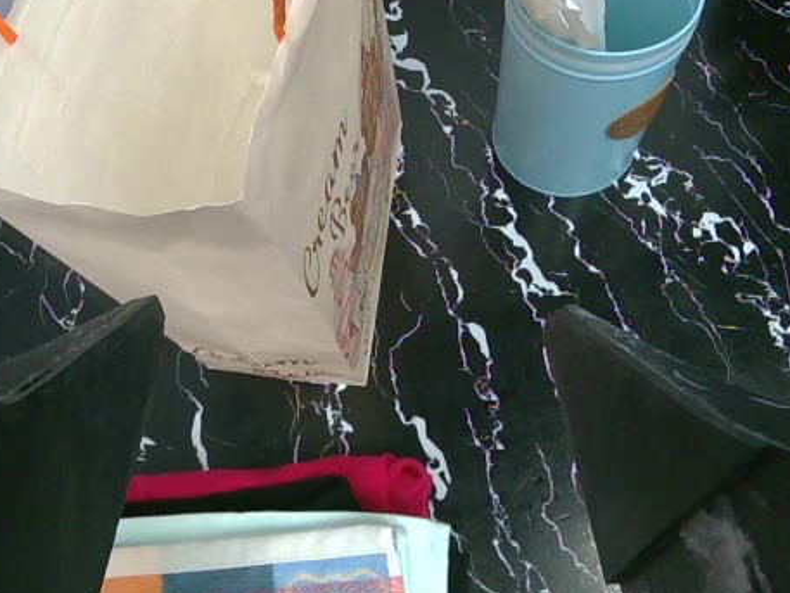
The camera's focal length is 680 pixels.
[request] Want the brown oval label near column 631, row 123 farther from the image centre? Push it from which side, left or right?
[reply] left
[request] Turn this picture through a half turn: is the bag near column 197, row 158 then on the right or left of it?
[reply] right
